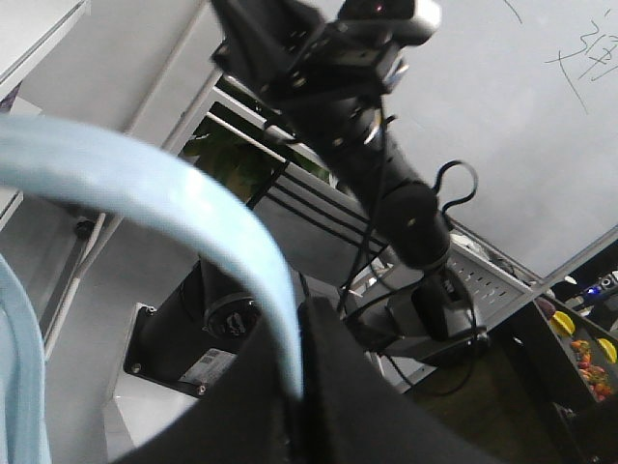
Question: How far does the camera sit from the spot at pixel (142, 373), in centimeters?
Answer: That's 49.8cm.

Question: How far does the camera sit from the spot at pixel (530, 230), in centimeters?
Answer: That's 117.9cm.

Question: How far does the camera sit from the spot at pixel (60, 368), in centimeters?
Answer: That's 109.0cm.

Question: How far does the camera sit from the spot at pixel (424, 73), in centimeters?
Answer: That's 94.6cm.

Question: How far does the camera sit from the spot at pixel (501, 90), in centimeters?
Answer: That's 96.6cm.

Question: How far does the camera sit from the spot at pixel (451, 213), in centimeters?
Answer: That's 115.0cm.

